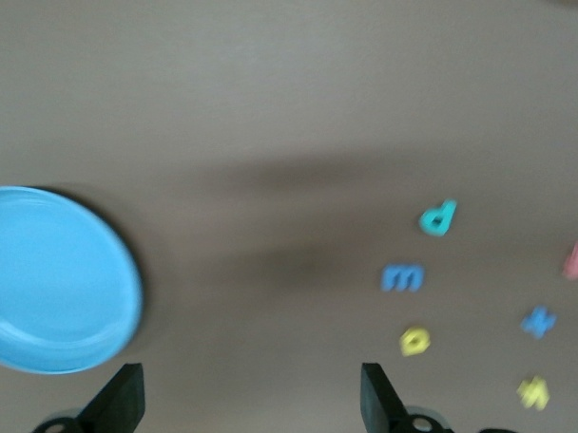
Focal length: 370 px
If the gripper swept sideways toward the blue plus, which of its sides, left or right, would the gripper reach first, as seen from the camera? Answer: left
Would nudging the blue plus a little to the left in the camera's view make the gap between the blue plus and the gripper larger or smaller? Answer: smaller
